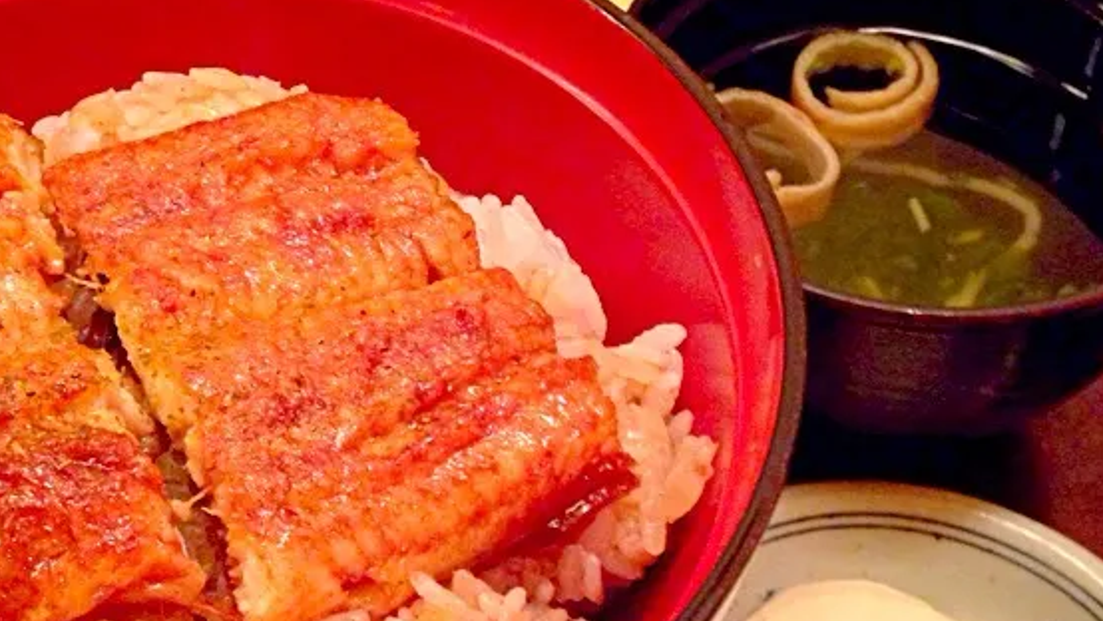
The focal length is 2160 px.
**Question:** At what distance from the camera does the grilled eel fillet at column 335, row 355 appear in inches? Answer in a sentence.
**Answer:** In this image, the depth of the grilled eel fillet at column 335, row 355 is roughly 14.3 inches.

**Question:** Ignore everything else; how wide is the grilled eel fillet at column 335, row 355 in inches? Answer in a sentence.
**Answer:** The real-world width of the grilled eel fillet at column 335, row 355 is close to 2.5 inches.

